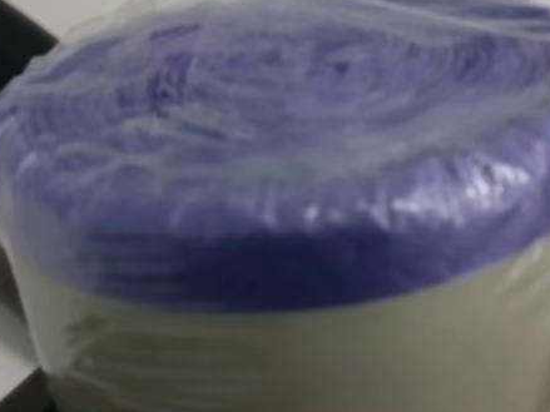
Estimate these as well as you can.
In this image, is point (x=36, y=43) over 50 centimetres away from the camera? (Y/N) N
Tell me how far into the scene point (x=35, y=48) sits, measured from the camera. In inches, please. 10.3 inches or so.
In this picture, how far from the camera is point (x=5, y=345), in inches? 11.3 inches or so.
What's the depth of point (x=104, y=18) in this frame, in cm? Estimated at 30.4 centimetres.
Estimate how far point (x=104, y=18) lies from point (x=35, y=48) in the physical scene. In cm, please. About 5.0 centimetres apart.
